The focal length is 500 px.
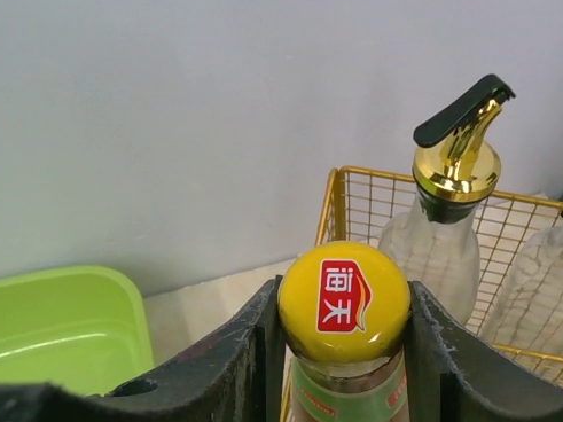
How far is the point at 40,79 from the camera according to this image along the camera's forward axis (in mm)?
337

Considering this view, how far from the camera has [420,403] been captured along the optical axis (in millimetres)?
109

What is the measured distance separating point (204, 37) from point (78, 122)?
0.348ft

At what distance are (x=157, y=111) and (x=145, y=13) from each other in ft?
0.239

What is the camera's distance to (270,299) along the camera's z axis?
4.97 inches

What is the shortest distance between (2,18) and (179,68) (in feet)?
0.319

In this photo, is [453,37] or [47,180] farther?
[47,180]

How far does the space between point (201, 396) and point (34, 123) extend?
337 millimetres

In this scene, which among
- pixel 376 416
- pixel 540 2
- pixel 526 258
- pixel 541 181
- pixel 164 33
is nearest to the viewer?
pixel 376 416

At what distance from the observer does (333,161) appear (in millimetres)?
439

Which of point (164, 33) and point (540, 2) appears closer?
point (164, 33)

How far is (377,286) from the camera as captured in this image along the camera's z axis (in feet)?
0.390

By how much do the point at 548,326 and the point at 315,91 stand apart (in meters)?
0.236

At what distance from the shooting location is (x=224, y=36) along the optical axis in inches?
13.17

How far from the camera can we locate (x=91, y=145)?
0.380 meters

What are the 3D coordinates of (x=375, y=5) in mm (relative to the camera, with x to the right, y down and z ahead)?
(65, -141, 335)

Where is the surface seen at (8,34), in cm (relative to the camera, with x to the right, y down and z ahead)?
(-15.4, -10.1, 31.3)

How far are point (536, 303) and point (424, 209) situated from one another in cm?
8.4

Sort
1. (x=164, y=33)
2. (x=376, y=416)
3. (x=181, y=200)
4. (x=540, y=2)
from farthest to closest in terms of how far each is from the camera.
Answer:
(x=181, y=200) > (x=540, y=2) > (x=164, y=33) > (x=376, y=416)

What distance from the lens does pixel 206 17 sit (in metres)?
0.324

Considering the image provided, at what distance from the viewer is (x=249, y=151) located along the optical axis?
41.3 cm

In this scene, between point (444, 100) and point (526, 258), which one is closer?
point (526, 258)

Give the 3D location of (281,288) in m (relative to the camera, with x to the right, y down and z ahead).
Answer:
(0.000, 0.020, 0.130)
